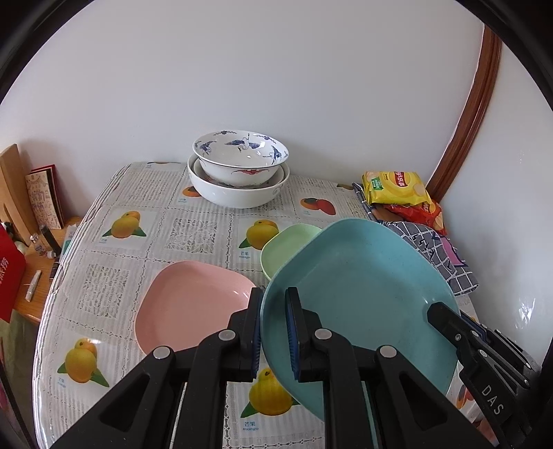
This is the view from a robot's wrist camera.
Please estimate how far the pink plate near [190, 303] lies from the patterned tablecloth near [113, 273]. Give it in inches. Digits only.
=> 5.3
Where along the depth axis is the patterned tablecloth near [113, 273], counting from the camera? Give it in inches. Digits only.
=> 9.7
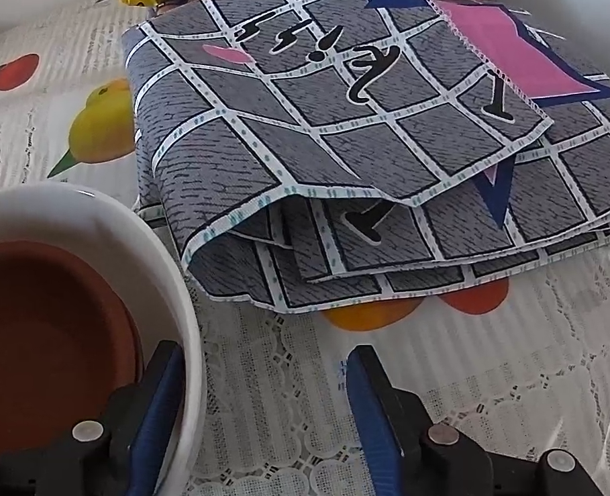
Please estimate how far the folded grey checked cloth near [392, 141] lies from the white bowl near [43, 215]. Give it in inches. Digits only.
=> 5.3
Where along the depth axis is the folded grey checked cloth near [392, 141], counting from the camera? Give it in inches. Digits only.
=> 6.4
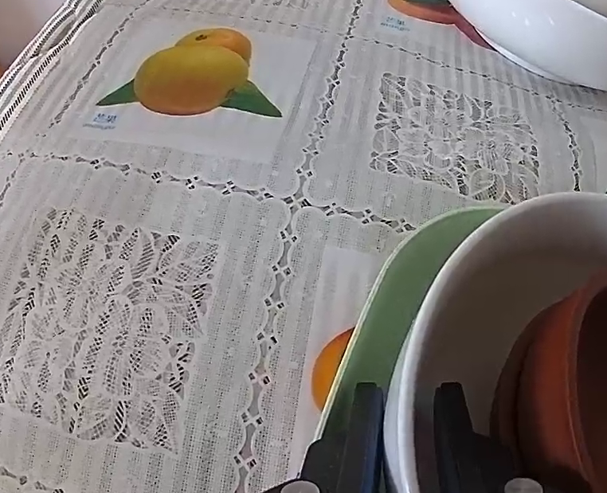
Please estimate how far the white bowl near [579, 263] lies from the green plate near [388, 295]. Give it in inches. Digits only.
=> 2.1
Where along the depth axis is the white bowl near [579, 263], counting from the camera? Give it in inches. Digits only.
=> 4.4
